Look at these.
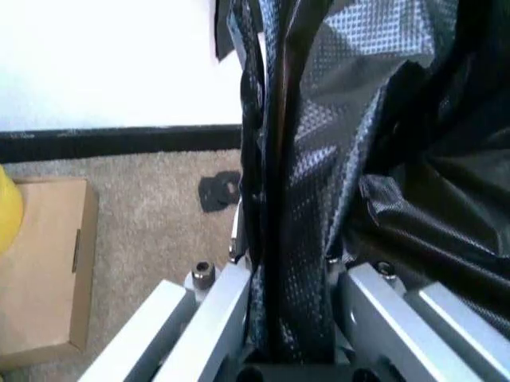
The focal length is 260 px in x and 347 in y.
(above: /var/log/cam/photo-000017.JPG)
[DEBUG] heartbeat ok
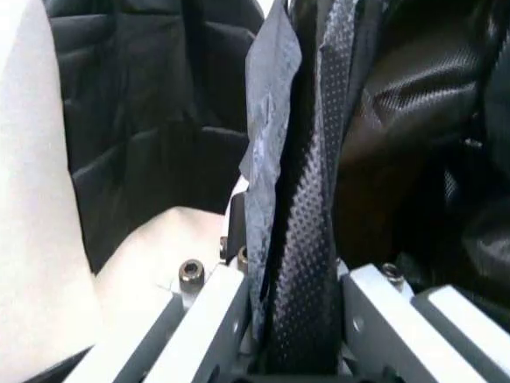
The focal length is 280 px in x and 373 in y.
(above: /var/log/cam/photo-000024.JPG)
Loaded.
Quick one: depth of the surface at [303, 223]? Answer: The depth is 8.5 centimeters.
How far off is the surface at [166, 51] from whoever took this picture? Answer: Roughly 38.3 centimeters from the viewpoint.
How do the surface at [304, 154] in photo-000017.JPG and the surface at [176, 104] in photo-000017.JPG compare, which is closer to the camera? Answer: The surface at [304, 154] in photo-000017.JPG, I think.
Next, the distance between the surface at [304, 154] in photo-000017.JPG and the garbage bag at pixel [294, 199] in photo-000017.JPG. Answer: Somewhere around 1.1 centimeters.
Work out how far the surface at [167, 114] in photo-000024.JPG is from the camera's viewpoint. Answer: About 41.6 centimeters.
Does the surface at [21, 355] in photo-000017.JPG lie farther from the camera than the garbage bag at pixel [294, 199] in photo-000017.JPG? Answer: yep
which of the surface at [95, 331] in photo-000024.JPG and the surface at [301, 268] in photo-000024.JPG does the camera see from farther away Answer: The surface at [95, 331] in photo-000024.JPG is farther.
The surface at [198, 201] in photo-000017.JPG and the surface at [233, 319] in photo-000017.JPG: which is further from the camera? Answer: The surface at [198, 201] in photo-000017.JPG, it's more distant.
